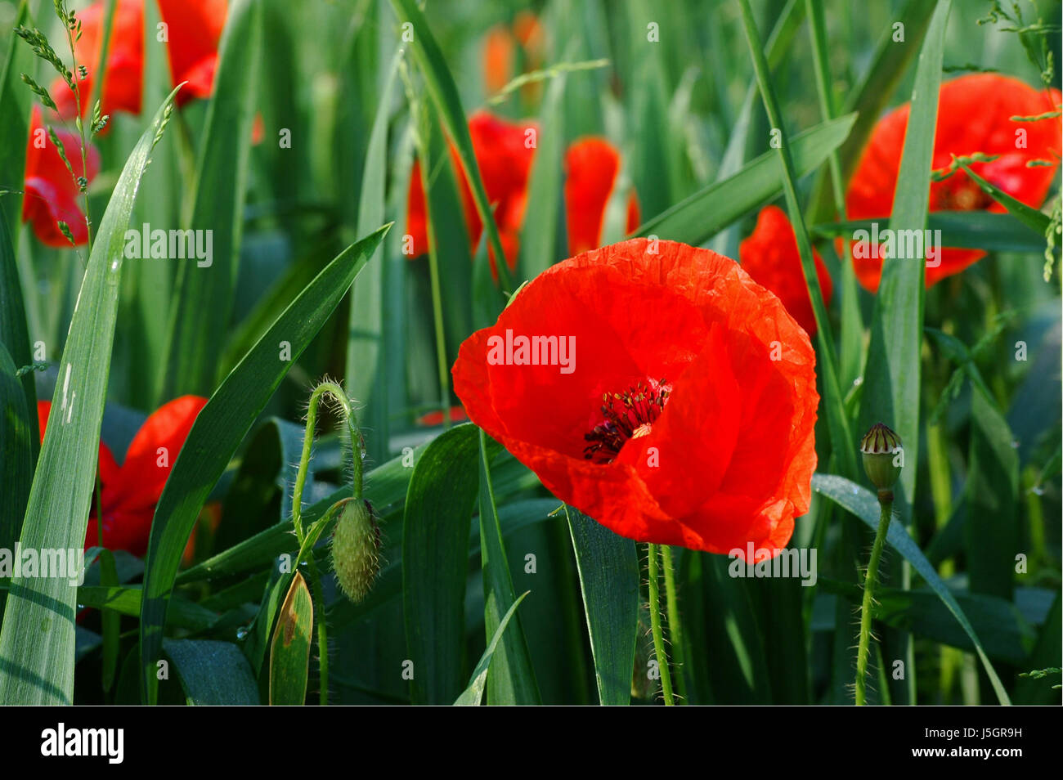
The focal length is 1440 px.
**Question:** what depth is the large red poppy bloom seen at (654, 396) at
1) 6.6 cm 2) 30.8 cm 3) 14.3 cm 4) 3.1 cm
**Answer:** 2)

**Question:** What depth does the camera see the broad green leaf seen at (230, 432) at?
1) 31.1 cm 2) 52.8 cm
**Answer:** 1)

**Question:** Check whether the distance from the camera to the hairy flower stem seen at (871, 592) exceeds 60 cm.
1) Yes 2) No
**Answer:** 2)

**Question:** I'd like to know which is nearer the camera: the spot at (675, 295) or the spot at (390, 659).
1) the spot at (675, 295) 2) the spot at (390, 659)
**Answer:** 1)

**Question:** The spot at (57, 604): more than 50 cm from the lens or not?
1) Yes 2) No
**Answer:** 2)

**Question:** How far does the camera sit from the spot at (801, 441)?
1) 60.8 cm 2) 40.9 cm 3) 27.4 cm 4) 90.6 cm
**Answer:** 3)

